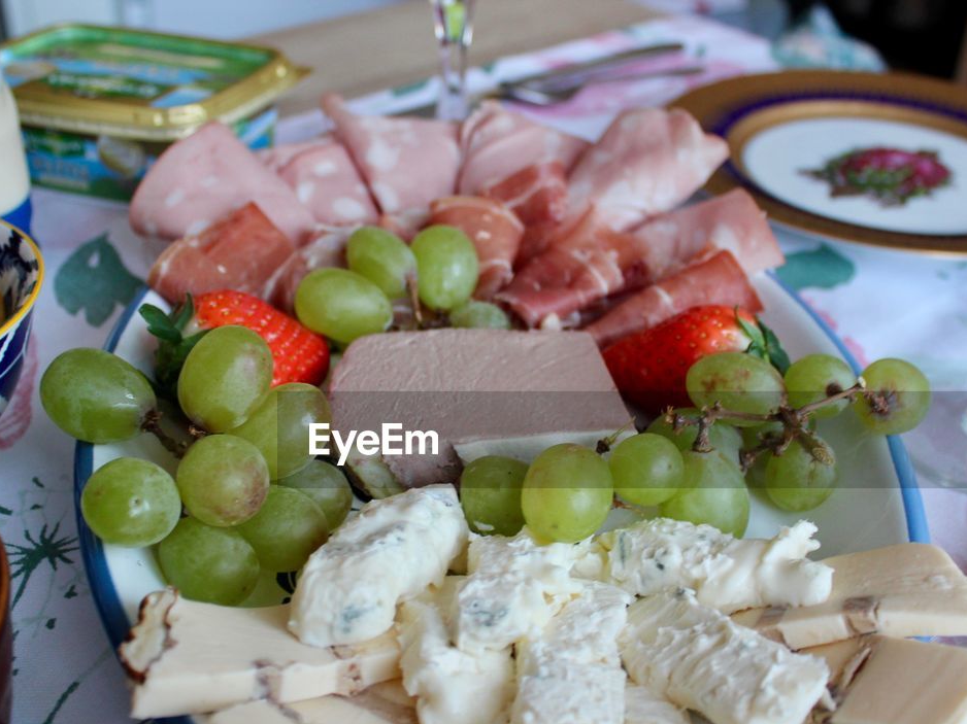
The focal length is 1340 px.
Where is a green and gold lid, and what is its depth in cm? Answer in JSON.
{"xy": [139, 80], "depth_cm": 62.2}
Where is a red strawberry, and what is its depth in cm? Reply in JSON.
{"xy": [680, 348], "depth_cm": 47.6}
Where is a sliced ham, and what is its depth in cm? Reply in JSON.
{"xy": [211, 187], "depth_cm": 55.6}
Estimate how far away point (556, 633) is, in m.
0.365
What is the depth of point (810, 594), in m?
0.377
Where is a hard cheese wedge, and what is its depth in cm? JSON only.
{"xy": [236, 658], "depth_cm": 35.4}
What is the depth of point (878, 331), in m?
0.555
